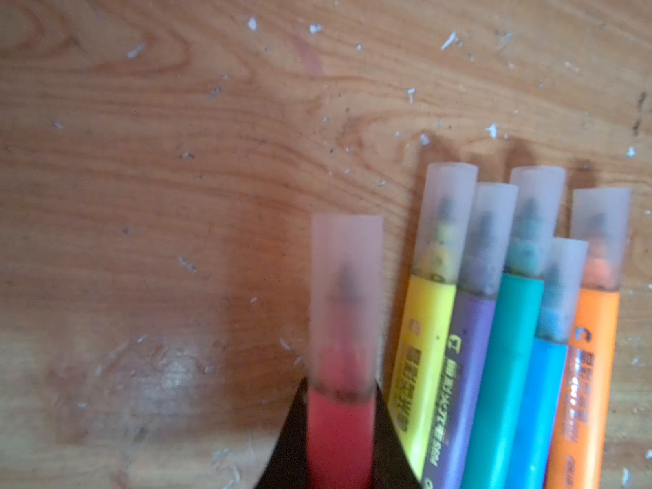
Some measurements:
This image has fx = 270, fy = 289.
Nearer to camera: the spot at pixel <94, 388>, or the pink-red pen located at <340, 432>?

The pink-red pen located at <340, 432>.

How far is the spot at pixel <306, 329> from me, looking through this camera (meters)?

0.096 m.

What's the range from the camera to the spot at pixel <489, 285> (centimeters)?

9.3 cm.

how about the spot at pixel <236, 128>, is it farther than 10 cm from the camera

Nope.

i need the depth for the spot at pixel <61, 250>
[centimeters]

8.0 cm.

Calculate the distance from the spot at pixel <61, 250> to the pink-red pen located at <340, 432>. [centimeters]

8.9 cm.

